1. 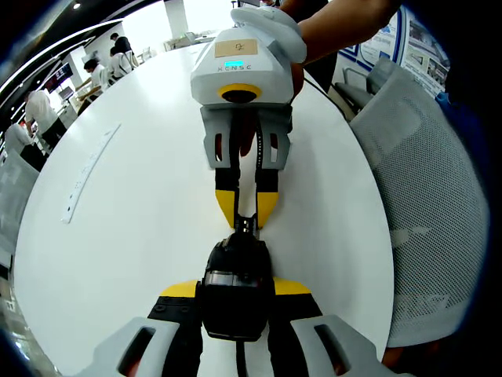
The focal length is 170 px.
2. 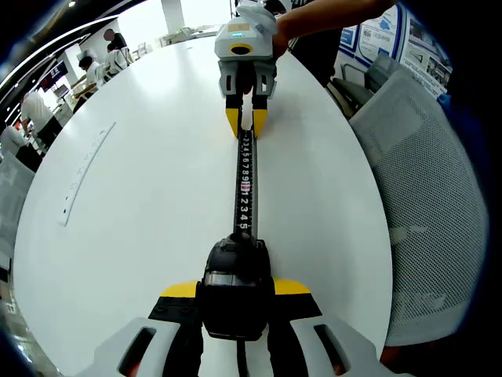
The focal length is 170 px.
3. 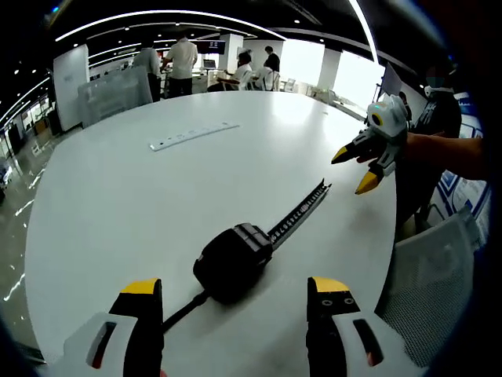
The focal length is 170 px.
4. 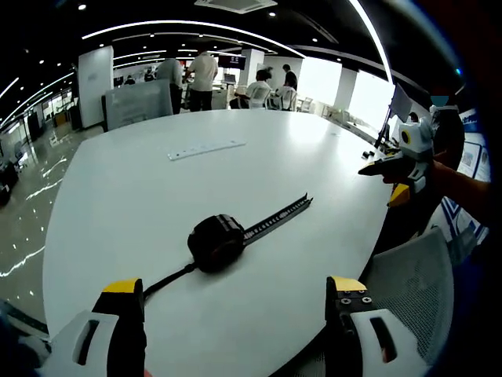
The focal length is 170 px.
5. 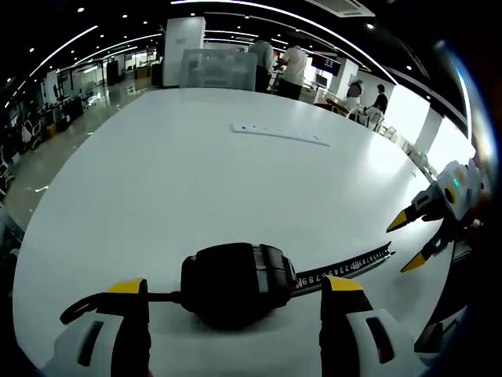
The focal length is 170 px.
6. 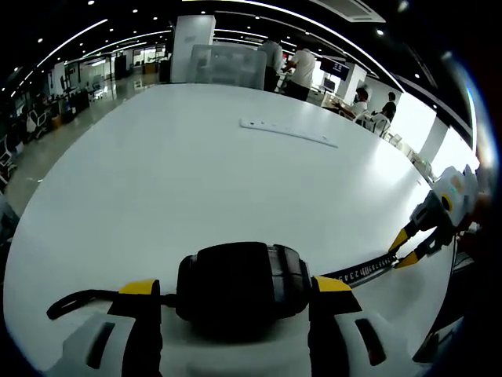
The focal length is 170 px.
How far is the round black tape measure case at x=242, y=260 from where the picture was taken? ~74 mm.
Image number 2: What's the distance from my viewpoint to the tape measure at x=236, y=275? ~90 mm.
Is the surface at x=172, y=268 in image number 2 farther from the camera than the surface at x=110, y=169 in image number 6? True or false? False.
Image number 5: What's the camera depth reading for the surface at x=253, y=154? ~313 mm.
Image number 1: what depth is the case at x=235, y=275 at ~89 mm.
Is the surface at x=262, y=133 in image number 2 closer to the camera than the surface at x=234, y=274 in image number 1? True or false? False.
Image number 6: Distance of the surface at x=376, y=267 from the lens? ~154 mm.
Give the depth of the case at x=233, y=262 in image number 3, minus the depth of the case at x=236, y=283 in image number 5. 51 mm.
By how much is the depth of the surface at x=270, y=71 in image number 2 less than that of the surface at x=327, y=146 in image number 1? 56 mm.
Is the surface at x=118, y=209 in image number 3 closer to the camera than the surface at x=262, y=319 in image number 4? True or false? False.
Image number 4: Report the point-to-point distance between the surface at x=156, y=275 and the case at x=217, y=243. ~123 mm.
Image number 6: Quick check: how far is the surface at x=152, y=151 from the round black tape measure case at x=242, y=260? ~246 mm.
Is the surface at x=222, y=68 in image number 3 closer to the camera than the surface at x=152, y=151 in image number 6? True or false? False.
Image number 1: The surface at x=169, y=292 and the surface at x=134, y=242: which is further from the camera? The surface at x=134, y=242.
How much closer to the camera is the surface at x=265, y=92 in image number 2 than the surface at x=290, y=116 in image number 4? 960 mm.
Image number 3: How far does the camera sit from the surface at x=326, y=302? ~68 mm.
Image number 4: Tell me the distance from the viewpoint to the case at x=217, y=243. ~214 mm.
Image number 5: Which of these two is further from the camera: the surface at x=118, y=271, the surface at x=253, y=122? The surface at x=253, y=122.
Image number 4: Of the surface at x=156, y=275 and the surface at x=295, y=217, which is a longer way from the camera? The surface at x=295, y=217.
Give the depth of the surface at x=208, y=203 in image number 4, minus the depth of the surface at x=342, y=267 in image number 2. 197 mm.
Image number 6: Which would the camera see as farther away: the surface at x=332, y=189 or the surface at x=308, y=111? The surface at x=308, y=111.
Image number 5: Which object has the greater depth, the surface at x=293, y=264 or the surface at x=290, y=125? The surface at x=290, y=125.
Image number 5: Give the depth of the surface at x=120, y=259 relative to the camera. ~143 mm.
